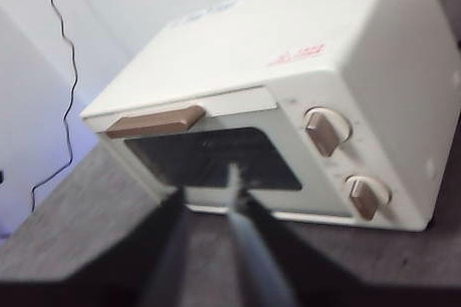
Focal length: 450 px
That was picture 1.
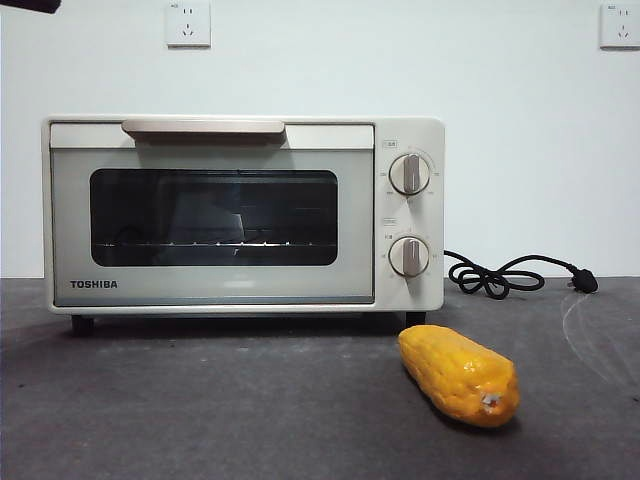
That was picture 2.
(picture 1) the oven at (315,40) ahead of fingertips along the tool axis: 22 cm
